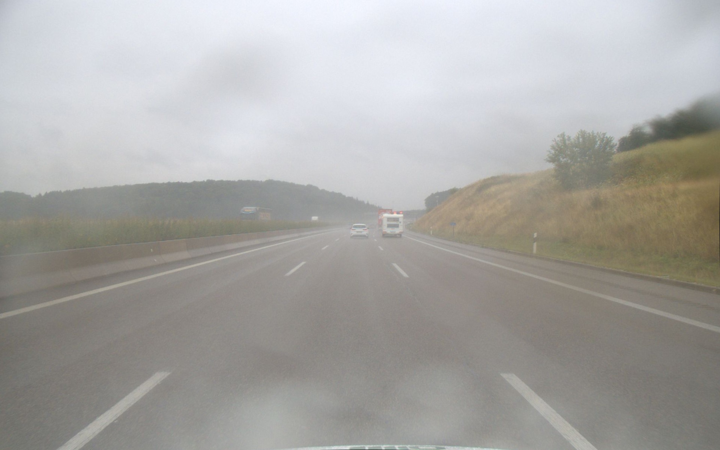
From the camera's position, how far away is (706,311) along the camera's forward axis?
11007 mm

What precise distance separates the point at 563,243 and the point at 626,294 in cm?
2189

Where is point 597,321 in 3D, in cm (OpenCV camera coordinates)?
(366, 152, 959)

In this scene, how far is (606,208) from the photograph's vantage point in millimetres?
35796

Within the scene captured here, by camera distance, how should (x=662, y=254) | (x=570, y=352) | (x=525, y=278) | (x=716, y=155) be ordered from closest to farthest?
(x=570, y=352)
(x=525, y=278)
(x=662, y=254)
(x=716, y=155)

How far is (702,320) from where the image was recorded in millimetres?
9769

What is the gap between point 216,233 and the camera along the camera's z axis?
32126 millimetres

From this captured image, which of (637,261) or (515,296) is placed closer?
(515,296)

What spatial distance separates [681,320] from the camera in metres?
9.71

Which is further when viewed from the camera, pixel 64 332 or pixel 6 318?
pixel 6 318

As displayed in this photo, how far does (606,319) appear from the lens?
9.72m

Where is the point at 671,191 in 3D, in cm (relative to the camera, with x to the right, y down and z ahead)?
(1537, -142, 3042)

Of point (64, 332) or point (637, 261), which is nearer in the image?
point (64, 332)

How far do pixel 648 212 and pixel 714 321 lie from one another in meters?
21.5

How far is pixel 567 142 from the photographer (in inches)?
2183

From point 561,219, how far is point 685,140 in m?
21.8

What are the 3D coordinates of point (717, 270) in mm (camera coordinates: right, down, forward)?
(11013, 1458, 18957)

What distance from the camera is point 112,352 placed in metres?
7.02

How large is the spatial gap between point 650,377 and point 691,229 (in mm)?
19995

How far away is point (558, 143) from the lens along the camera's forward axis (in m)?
55.8

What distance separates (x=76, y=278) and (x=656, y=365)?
1316cm

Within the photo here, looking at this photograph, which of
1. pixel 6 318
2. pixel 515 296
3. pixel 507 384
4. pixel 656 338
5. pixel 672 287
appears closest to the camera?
pixel 507 384

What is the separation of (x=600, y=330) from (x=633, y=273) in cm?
1156
